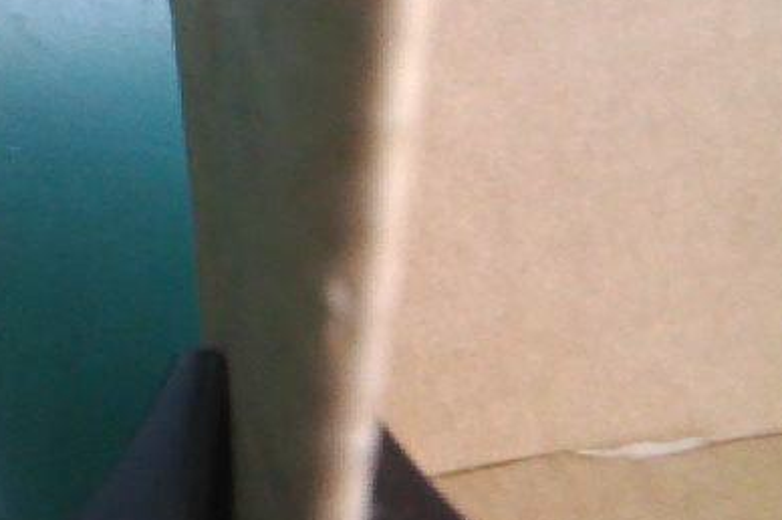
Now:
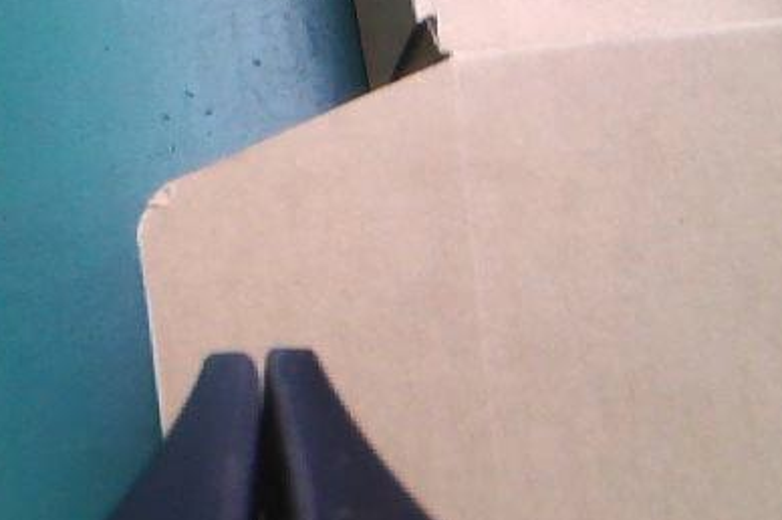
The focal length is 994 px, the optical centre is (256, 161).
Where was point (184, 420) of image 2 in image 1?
on the gripper
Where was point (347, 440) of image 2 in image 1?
on the gripper
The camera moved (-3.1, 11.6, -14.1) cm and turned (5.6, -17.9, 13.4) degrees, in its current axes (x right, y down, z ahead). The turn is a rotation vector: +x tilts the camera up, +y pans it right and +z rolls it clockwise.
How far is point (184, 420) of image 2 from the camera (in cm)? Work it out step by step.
In image 1: it moves with the camera, so can't triangulate
Depth by eye ≈ 9.8 cm
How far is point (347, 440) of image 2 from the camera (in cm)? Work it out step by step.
In image 1: it moves with the camera, so can't triangulate
Depth by eye ≈ 9.3 cm
